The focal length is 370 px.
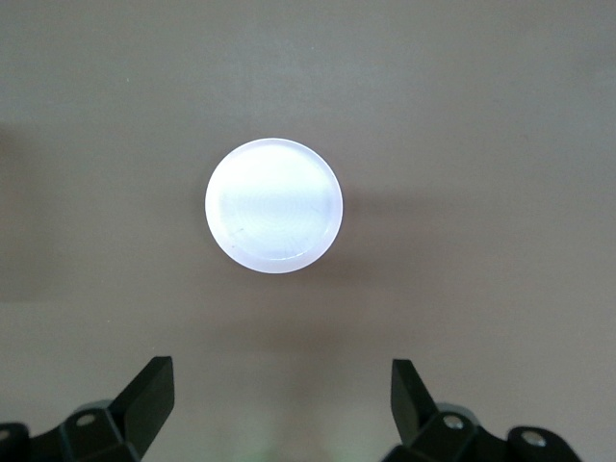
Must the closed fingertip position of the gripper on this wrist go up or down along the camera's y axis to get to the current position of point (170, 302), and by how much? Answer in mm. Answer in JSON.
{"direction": "down", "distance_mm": 45}

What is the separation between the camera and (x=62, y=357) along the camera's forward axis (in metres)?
0.576

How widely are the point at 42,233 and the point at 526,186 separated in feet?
2.242

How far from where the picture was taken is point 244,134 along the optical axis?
19.39 inches

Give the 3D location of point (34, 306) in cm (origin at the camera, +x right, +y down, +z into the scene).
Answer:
(-41.5, 11.1, 55.3)

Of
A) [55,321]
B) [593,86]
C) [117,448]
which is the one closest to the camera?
[117,448]

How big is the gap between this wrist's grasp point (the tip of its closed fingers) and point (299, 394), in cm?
47.4

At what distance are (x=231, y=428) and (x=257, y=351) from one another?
152mm

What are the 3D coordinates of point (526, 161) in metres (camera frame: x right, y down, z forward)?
(0.293, -0.097, 0.503)

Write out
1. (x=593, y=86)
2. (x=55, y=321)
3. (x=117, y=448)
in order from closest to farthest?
(x=117, y=448)
(x=593, y=86)
(x=55, y=321)

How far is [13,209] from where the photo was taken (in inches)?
20.30

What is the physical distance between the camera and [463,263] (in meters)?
0.539

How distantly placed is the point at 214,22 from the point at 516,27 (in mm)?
377

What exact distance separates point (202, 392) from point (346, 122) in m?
0.468

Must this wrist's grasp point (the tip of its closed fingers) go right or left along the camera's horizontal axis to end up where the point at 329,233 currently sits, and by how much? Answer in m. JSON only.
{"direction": "right", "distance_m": 0.037}

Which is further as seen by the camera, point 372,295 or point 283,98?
point 372,295

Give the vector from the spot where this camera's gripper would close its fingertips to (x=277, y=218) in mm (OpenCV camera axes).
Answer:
(-34, -80, 352)

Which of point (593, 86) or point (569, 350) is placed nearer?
point (593, 86)

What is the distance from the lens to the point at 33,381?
586mm

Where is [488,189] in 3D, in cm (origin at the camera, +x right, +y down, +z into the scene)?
(24.6, -6.0, 51.2)

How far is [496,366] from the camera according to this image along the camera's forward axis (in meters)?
0.582

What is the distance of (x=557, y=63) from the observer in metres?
0.471

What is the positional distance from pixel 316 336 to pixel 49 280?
403mm

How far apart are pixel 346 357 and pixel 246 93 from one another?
41.0 cm

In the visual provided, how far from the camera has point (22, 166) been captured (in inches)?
19.69

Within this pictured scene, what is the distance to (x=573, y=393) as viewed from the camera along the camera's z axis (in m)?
0.595

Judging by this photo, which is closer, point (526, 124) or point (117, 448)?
point (117, 448)
